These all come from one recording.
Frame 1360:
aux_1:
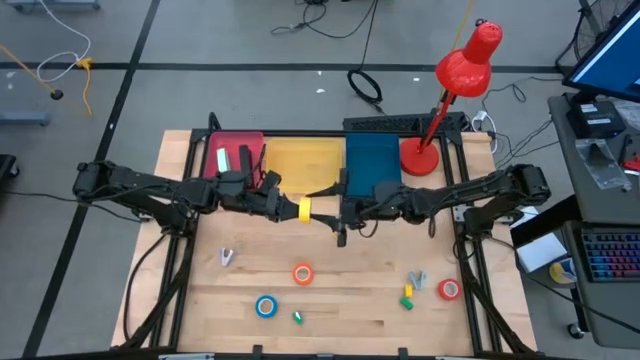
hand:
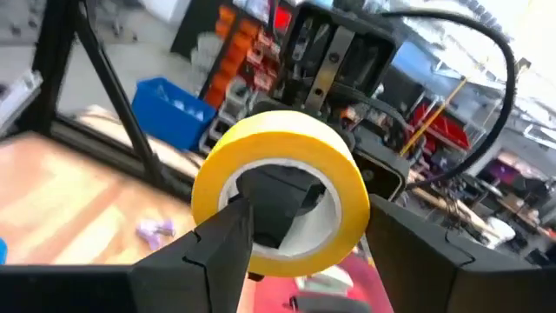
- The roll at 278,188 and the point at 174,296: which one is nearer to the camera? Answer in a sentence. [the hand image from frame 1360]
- Of the roll at 278,188 and the point at 174,296, the camera is closer to the point at 174,296.
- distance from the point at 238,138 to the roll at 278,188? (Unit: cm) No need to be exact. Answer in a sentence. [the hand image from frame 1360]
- Going straight from the point at 238,138 to the roll at 278,188 covers 4 centimetres.
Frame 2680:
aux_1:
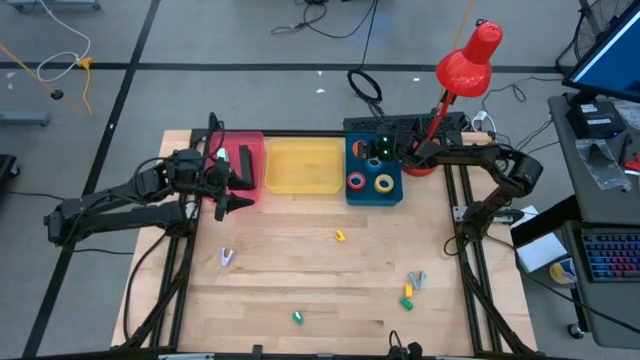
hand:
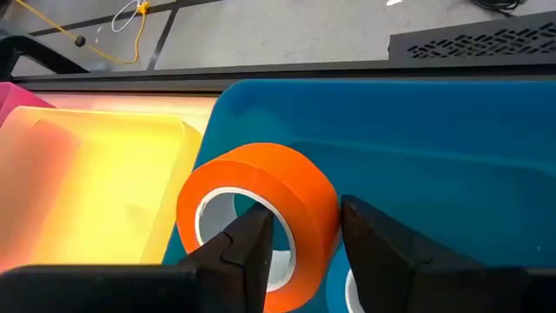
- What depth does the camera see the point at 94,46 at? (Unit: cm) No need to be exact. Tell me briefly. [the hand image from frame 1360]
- The camera depth at the point at 94,46 is 43 centimetres.
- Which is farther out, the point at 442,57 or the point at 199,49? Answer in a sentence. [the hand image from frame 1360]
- From the camera's viewpoint, the farther of the point at 442,57 and the point at 199,49 is the point at 442,57.
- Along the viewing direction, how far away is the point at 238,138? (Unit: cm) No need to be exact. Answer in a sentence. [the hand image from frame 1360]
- Seen from the camera, the point at 238,138 lies at a depth of 9 centimetres.
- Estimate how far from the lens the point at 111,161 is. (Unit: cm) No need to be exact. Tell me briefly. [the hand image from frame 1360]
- The camera depth at the point at 111,161 is 51 centimetres.
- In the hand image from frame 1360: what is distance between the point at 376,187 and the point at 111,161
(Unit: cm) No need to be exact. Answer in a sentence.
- The real-world distance between the point at 376,187 and the point at 111,161 is approximately 49 centimetres.
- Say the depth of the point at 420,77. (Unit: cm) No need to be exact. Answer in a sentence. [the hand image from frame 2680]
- Seen from the camera, the point at 420,77 lies at a depth of 17 centimetres.
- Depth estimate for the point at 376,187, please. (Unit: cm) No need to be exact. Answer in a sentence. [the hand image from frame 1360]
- The point at 376,187 has a depth from the camera of 20 centimetres.
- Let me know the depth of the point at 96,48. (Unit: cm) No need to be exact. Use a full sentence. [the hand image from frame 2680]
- The distance from the camera to the point at 96,48 comes out to 224 centimetres.
